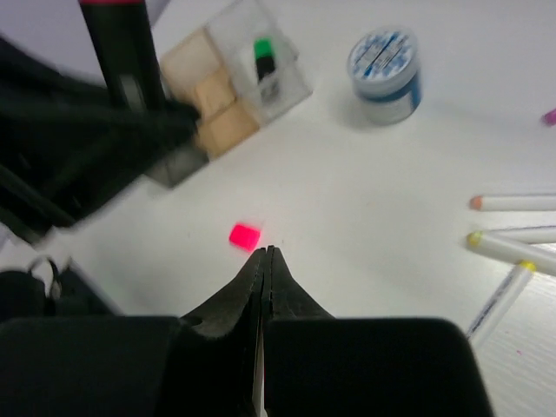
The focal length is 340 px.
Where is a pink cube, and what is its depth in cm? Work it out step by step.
Location: (245, 235)
Endpoints: (239, 248), (251, 224)
Span in the image = sqrt((251 - 239)**2 + (248 - 224)**2) = 27 px
Physical span ~ 3.1 cm
Depth = focal length * physical span / span in the image = 340 * 3.1 / 27 = 39.0 cm
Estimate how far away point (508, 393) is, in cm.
25.9
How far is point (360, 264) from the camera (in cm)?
34.1
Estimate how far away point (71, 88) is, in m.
0.177
